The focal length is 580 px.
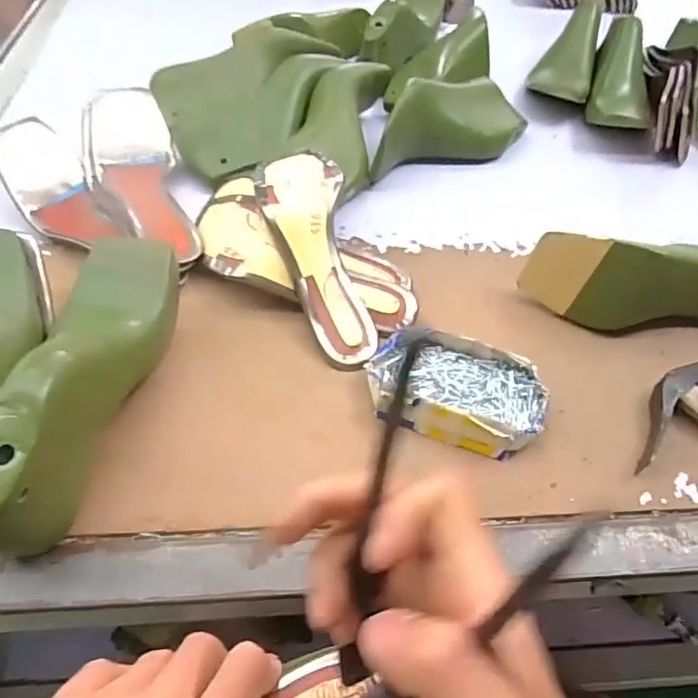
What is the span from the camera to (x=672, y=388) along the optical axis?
0.432 meters

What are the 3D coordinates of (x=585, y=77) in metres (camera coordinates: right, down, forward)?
(0.300, -0.345, 0.738)

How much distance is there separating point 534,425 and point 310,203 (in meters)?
0.251

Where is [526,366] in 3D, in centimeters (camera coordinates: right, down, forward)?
(13.6, 1.3, 43.6)

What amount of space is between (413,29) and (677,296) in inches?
19.82

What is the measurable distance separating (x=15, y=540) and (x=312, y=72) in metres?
0.547

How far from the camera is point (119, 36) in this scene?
851 millimetres

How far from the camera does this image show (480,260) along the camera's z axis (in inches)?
21.77

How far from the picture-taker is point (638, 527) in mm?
379

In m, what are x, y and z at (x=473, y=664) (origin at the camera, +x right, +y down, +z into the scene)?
(0.036, 0.091, 0.162)

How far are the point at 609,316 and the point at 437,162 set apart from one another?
0.276m

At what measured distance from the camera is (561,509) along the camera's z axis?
385 mm

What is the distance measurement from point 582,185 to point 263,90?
0.373 metres

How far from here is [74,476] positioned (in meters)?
0.357

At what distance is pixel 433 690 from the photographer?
6.32 inches

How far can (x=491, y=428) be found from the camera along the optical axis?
396mm

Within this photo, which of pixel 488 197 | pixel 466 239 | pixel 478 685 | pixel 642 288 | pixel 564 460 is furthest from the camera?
pixel 488 197

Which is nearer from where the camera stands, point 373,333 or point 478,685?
point 478,685

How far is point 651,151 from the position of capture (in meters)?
0.691

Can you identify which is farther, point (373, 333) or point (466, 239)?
point (466, 239)

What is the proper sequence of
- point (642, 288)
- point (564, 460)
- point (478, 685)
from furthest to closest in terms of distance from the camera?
point (642, 288) → point (564, 460) → point (478, 685)

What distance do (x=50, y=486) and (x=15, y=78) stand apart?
626 millimetres

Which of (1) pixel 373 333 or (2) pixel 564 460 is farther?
(1) pixel 373 333
